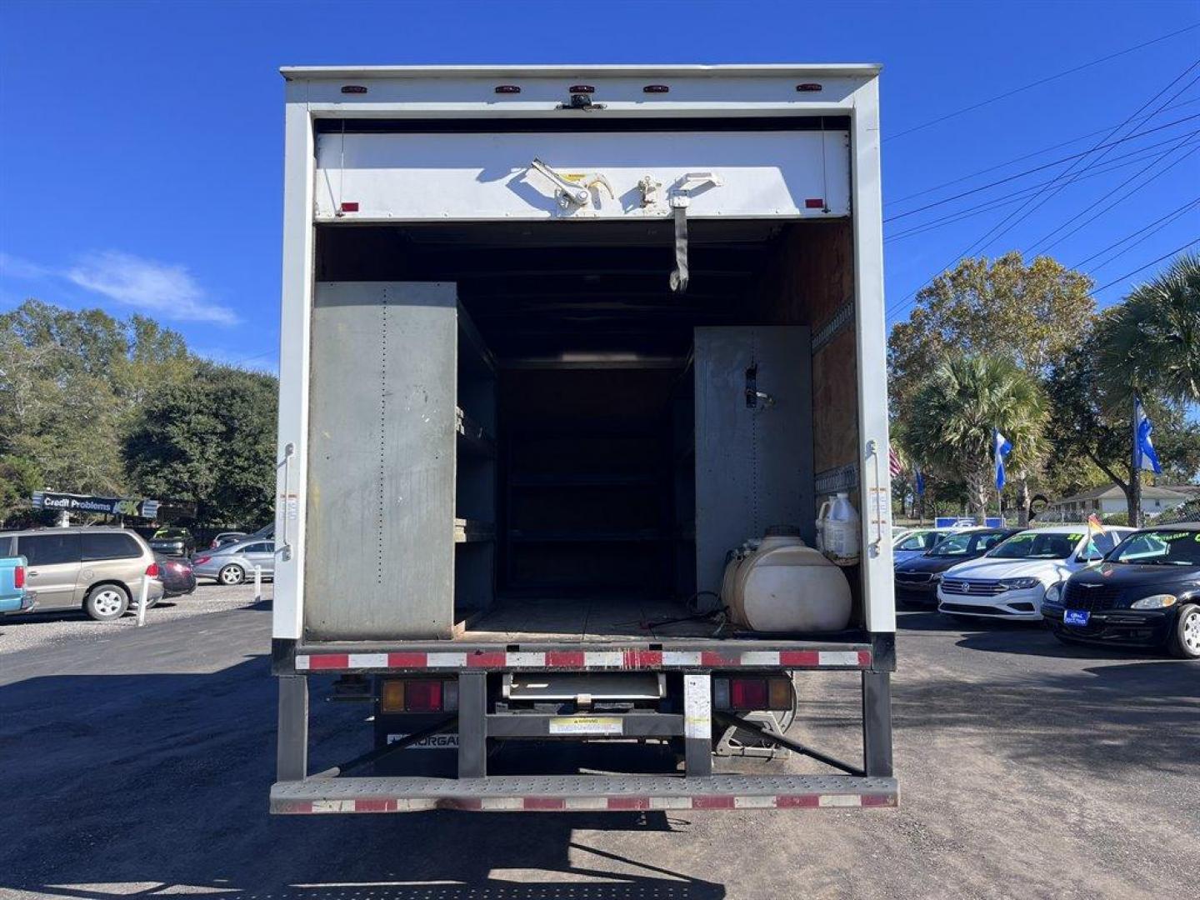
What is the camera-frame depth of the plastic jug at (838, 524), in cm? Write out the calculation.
Edges: (839, 492), (841, 566)
Physical span parallel to the image plane ≈ 36.4 cm
Span in the image = √((841 − 839)² + (566 − 492)²) = 74 px
Focal length ≈ 920 px
Distance from the camera = focal length × physical span / span in the image = 920 × 36.4 / 74 = 452.5 cm
